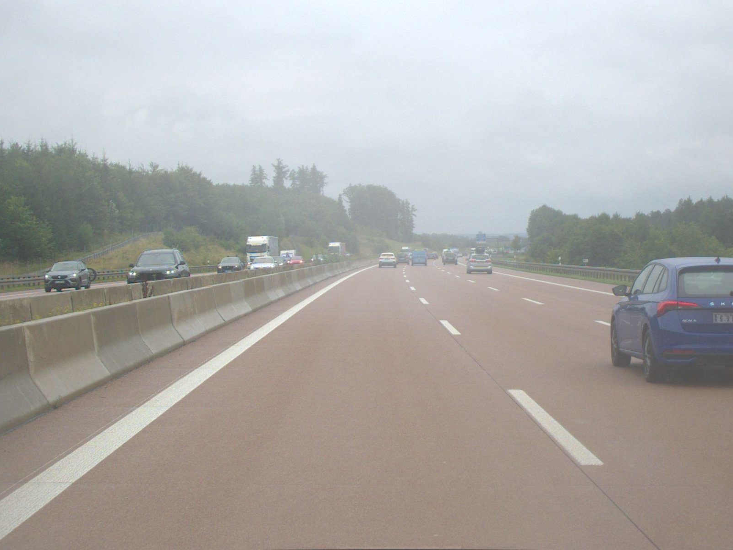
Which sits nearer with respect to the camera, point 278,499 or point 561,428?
point 278,499

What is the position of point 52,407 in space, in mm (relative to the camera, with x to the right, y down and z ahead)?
(-2876, 1202, 14427)

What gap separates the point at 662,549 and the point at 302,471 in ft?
10.9

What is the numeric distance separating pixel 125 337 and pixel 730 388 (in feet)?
23.8

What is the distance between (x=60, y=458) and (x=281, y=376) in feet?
24.6

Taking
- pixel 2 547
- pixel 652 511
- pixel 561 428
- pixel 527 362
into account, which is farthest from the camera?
pixel 527 362

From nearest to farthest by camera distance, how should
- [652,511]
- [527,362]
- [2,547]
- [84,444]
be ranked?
[2,547], [652,511], [84,444], [527,362]

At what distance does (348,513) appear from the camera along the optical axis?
911 centimetres

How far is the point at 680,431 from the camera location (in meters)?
13.4

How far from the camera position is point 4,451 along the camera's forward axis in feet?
39.1

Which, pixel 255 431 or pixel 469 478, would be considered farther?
pixel 255 431

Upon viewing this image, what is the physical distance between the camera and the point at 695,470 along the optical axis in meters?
11.0

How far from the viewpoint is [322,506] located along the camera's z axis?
364 inches

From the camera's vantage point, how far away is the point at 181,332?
2390cm

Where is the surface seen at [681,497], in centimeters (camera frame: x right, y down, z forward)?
(197, 139, 980)

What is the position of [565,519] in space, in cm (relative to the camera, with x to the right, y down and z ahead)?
(113, 138, 895)

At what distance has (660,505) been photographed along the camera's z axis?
371 inches

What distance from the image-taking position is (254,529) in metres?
8.54

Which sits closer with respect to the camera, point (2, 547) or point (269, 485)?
point (2, 547)

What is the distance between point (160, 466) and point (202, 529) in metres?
2.57

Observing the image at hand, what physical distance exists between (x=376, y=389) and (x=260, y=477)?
6690mm

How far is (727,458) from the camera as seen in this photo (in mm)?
11707

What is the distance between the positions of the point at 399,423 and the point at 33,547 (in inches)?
241
